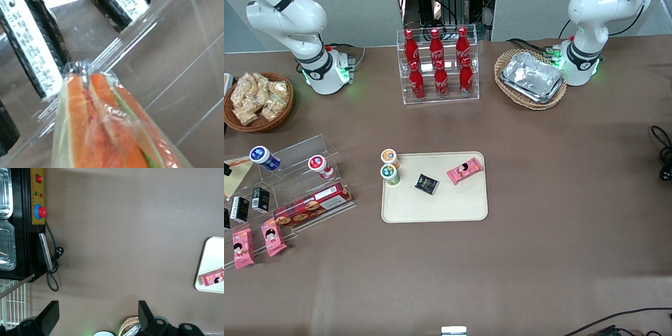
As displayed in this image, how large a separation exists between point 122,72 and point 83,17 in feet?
0.243

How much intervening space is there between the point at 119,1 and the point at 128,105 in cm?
8.2

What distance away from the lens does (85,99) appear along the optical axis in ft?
0.624

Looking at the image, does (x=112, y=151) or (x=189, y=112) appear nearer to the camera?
(x=112, y=151)

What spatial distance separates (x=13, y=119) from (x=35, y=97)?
0.117ft

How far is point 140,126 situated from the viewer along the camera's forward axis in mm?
163

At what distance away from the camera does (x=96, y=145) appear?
154 mm

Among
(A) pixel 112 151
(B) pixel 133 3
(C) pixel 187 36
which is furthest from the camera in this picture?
(C) pixel 187 36

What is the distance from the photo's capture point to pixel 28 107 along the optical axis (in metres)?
0.368

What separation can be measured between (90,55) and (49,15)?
4.79 inches

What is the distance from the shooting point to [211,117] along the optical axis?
383 millimetres

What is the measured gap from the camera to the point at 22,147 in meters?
0.231

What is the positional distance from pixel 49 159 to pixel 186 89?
17.5cm

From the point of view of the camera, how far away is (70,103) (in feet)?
0.610

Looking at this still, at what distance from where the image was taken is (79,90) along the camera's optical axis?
20.0 centimetres

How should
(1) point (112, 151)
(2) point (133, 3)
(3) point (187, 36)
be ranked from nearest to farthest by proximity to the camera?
(1) point (112, 151), (2) point (133, 3), (3) point (187, 36)

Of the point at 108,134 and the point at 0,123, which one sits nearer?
the point at 108,134

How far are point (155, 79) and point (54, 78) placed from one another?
0.170m

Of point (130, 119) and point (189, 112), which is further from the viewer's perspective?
point (189, 112)

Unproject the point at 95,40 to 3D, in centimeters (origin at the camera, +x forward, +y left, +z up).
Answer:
(36.8, 1.8, 4.8)

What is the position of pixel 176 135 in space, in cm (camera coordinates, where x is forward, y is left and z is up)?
(38.2, -7.6, -6.0)

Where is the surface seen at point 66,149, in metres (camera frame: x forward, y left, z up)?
(0.158, 0.022, -0.031)

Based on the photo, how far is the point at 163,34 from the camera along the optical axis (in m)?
0.375
